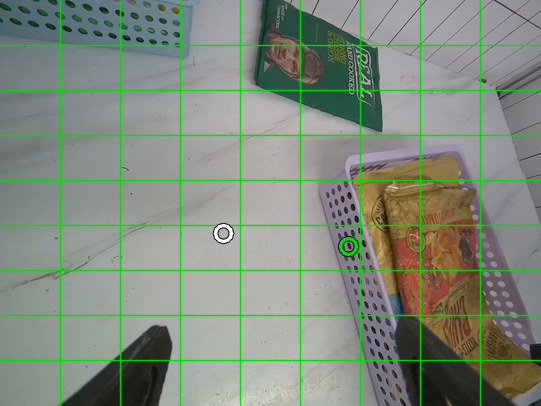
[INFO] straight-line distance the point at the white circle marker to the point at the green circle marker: 167 millimetres
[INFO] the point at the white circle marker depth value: 289 millimetres
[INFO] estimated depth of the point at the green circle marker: 308 millimetres
